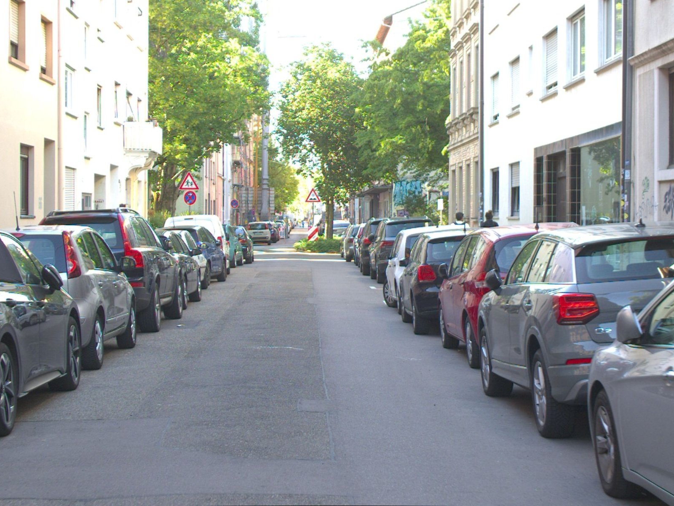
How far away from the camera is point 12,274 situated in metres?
11.1

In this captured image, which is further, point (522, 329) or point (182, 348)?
point (182, 348)

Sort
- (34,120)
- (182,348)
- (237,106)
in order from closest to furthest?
1. (182,348)
2. (34,120)
3. (237,106)

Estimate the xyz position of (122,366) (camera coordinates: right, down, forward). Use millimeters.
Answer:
(-2291, 1198, 15381)

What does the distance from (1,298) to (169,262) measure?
396 inches

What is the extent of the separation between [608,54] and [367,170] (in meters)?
46.2

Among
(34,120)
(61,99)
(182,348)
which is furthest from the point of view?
(61,99)

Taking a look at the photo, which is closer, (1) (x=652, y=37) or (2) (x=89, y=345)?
(2) (x=89, y=345)

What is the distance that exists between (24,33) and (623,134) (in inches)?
529

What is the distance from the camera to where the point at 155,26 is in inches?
2249

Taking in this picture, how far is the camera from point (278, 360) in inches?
617

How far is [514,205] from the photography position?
4049 cm

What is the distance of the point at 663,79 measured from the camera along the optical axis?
22.9 meters

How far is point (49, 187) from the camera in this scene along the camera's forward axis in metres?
34.4

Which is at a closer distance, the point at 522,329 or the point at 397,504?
the point at 397,504

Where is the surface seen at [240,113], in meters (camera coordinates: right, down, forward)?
(-4.42, -6.35, 65.98)

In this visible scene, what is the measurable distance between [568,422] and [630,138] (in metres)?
15.8

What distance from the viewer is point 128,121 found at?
4870 centimetres

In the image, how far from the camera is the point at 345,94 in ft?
245

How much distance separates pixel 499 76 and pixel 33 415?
1338 inches

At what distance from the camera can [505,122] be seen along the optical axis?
42.8m

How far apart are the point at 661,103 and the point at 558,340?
13591 mm

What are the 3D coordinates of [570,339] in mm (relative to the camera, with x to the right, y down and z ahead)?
(1621, 596, 10046)
